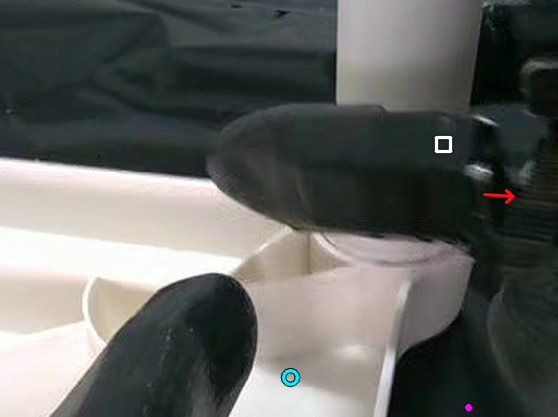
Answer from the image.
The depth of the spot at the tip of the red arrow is 0.115 metres.
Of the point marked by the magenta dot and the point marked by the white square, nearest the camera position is the point marked by the white square.
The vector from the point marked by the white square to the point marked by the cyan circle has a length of 0.094 metres.
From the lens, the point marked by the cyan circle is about 0.176 metres away.
